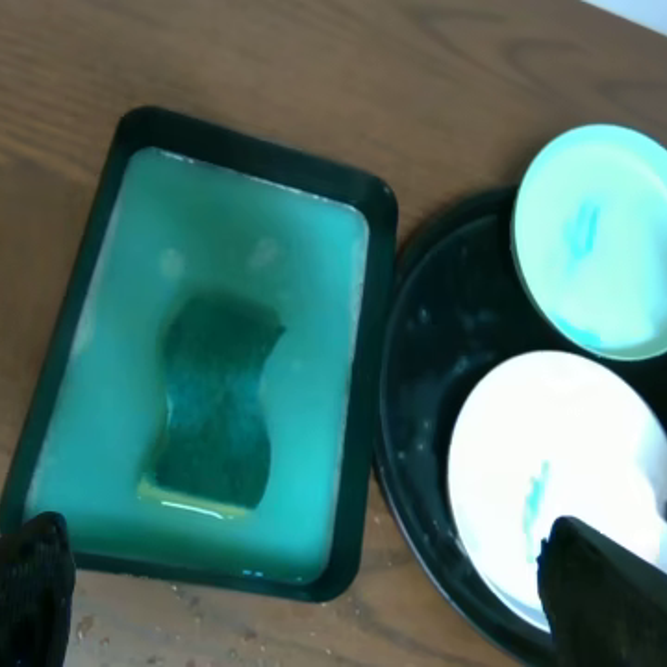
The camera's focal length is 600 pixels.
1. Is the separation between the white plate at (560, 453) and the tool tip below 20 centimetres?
No
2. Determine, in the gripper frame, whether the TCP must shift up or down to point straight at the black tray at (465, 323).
Down
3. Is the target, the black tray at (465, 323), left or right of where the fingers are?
Right
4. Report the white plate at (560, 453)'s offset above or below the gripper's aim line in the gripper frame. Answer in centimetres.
18.9 centimetres down
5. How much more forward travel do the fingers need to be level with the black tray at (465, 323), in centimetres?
32.2 centimetres
